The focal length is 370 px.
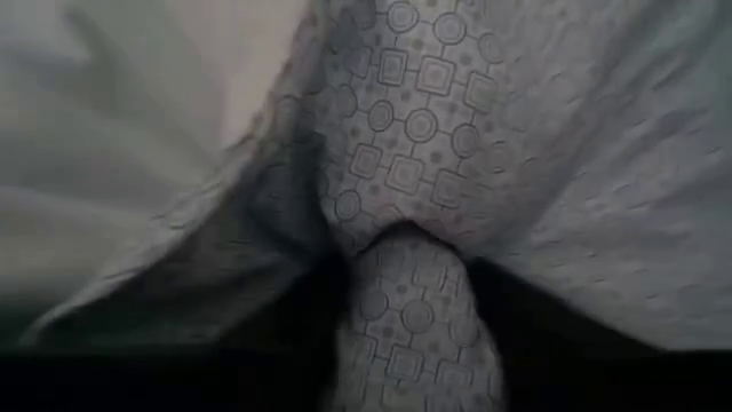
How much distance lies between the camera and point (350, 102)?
108 mm

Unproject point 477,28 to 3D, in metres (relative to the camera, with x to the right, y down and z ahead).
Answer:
(0.031, -0.052, 0.106)

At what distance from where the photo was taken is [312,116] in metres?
0.108

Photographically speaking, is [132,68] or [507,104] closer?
[507,104]

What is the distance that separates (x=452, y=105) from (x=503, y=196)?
0.033m

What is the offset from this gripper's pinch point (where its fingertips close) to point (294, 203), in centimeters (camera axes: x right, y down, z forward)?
(-3.3, -2.0, 0.4)

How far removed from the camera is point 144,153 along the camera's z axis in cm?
13.3

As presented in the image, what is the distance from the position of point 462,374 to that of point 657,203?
88mm

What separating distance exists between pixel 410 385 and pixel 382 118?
0.236 ft

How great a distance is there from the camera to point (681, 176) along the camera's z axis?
122 millimetres

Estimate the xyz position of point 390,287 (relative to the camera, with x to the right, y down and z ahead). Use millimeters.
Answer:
(6, 21, 97)

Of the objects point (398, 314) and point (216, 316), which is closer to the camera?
point (398, 314)

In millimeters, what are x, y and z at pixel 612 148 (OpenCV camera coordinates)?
(82, -20, 123)

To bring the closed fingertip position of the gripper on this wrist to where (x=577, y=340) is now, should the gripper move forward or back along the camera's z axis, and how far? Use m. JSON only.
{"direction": "back", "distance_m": 0.050}

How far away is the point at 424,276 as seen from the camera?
0.099 meters

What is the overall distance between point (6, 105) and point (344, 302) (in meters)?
0.134

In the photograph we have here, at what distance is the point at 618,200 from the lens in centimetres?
12.1

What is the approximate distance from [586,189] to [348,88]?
3.35 inches

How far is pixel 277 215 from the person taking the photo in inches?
4.44

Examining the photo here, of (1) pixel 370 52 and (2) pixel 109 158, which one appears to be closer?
(1) pixel 370 52

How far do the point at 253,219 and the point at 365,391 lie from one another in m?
0.058

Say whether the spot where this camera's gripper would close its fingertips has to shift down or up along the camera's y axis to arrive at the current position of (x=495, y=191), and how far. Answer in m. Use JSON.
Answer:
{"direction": "up", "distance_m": 0.024}

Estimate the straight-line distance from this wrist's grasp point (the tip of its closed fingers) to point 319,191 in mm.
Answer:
34

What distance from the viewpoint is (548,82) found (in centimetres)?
11.6

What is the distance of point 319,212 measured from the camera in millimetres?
113
